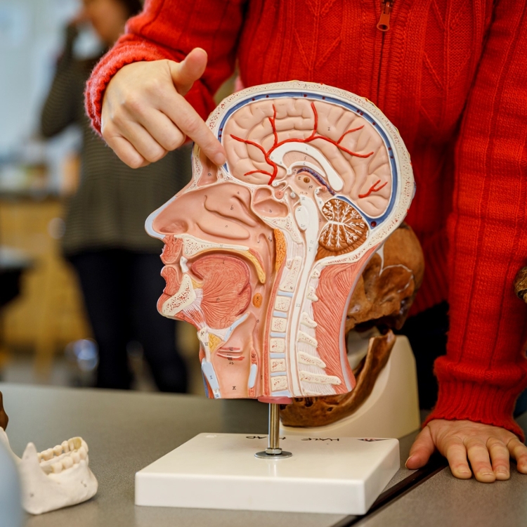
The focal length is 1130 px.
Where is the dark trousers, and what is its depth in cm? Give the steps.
Pixel: (128, 317)
Opposite edges: (102, 251), (161, 390)
Span in pixels = √((161 − 102)² + (390 − 251)²) = 151 px
Physical span ≈ 35.9 cm
Distance = focal length × physical span / span in pixels = 1130 × 35.9 / 151 = 268.7 cm
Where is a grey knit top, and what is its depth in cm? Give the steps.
Pixel: (106, 174)
Opposite edges: (66, 33), (138, 250)
Span in pixels = √((138 − 66)² + (250 − 33)²) = 229 px
Physical span ≈ 54.1 cm
Distance = focal length × physical span / span in pixels = 1130 × 54.1 / 229 = 267.0 cm
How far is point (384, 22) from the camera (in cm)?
130.5
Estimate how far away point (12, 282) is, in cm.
331.0
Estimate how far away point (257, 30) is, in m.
1.383
